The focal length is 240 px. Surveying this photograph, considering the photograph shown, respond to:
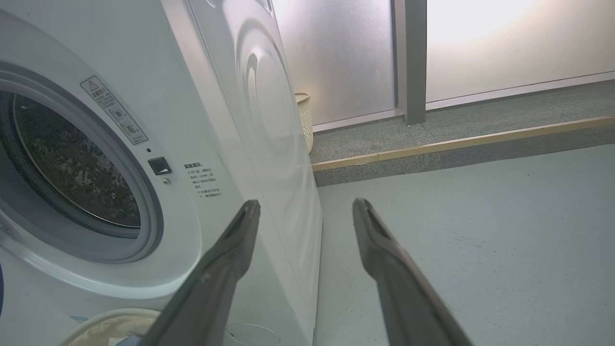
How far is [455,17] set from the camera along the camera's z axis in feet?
3.27

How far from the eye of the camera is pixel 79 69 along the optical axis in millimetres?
241

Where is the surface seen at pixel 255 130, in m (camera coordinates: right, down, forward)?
(-0.076, -0.062, 0.353)

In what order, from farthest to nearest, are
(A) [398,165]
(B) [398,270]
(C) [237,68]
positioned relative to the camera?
(A) [398,165] > (C) [237,68] > (B) [398,270]

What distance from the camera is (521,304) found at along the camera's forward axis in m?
0.49

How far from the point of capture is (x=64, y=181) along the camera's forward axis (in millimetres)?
448

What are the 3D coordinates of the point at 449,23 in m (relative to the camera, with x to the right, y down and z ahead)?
(0.630, -0.651, 1.011)

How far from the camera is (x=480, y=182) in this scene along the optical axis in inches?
33.50

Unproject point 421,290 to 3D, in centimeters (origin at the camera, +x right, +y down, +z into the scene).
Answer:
(3.4, 3.5, 6.8)

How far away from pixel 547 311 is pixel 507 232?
0.23m

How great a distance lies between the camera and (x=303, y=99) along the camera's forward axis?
98.1 centimetres

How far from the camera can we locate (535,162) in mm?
869

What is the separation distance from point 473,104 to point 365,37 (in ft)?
2.03

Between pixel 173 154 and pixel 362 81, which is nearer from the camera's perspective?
pixel 173 154

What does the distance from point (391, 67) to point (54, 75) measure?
46.95 inches

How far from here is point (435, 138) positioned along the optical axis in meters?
0.97

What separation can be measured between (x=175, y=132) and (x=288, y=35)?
1.02m

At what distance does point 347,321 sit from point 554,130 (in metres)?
1.02

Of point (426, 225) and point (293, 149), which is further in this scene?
point (426, 225)

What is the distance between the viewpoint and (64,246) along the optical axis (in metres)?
0.41

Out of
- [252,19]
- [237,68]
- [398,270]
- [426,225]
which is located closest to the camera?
[398,270]

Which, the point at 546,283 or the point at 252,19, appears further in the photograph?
the point at 546,283

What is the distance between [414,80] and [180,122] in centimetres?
105.1
